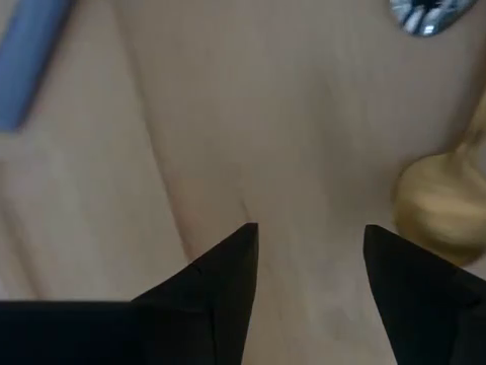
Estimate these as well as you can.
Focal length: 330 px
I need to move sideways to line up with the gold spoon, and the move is 4.4 centimeters right.
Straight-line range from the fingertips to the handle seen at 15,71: 13.2 centimeters.
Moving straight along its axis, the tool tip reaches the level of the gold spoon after 0.7 centimeters.
